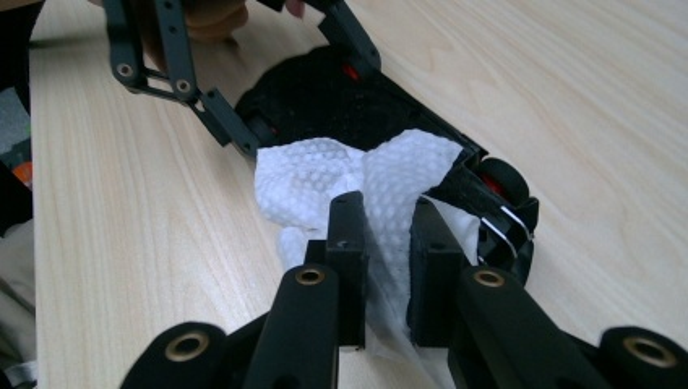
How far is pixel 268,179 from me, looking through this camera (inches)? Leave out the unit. 4.1
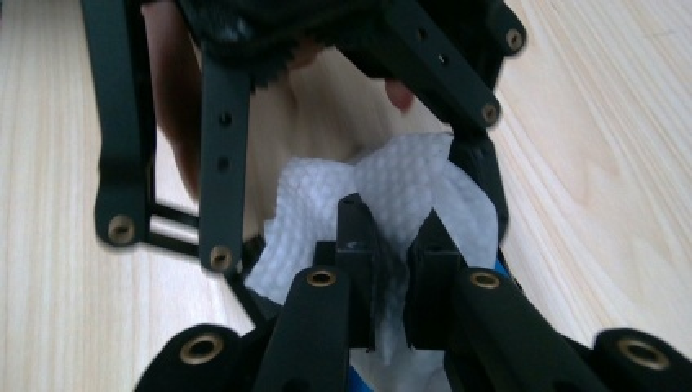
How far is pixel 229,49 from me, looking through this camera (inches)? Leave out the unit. 2.9
